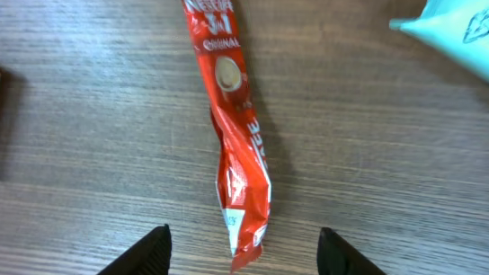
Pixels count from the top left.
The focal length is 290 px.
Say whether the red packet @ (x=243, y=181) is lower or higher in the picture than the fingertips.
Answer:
higher
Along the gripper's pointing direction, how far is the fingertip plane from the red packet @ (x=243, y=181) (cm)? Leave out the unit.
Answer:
3.5
